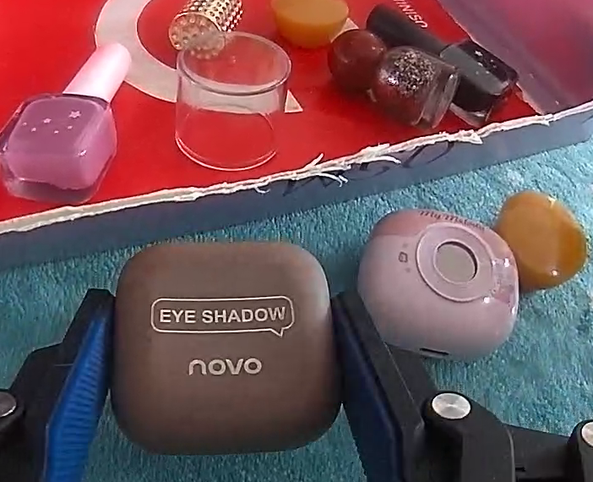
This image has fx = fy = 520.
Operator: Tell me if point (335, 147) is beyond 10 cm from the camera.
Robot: yes
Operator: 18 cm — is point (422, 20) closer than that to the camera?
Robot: no
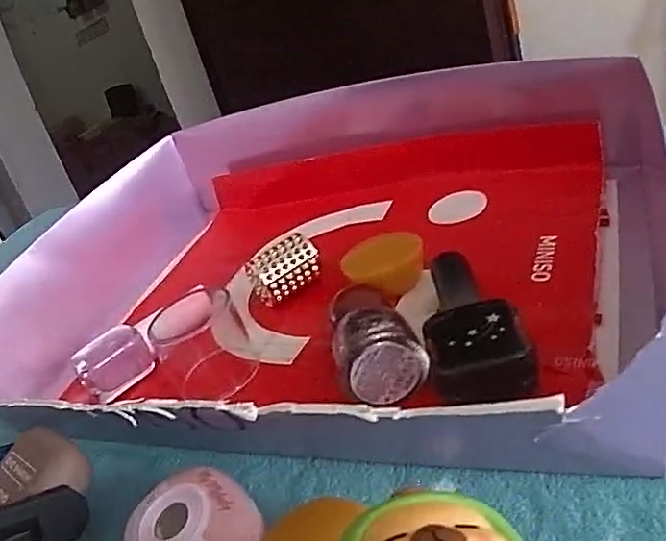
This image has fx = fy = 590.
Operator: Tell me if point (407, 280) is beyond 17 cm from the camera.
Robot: yes
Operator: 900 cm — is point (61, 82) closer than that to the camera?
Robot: yes
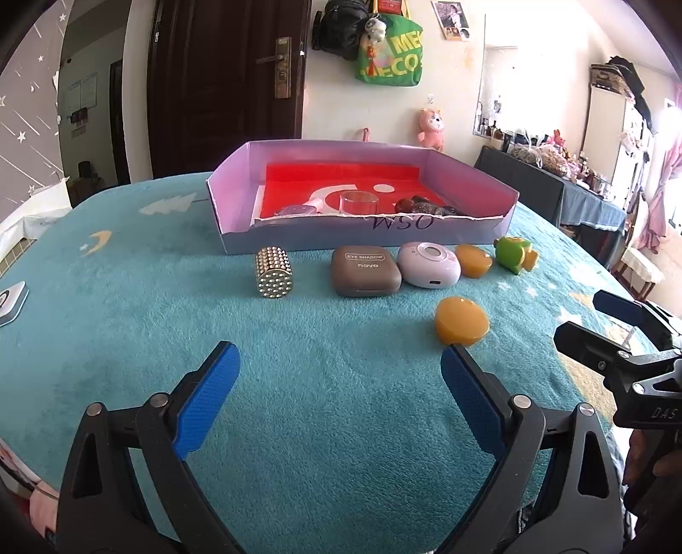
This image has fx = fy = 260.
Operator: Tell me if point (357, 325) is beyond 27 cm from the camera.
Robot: no
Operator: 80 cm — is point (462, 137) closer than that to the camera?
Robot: no
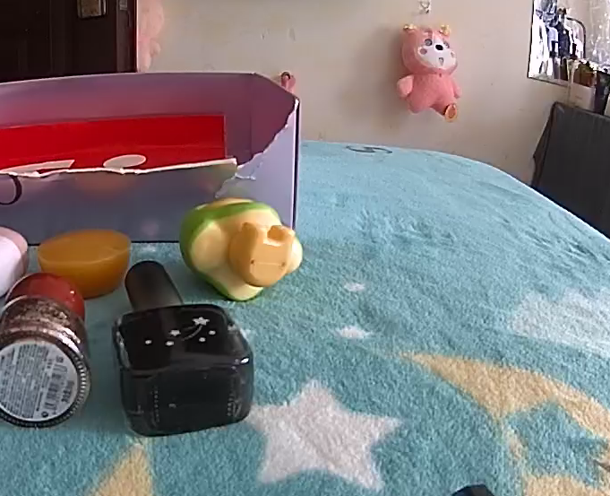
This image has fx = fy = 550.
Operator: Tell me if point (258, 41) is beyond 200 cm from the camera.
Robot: no
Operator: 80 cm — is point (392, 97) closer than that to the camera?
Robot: no
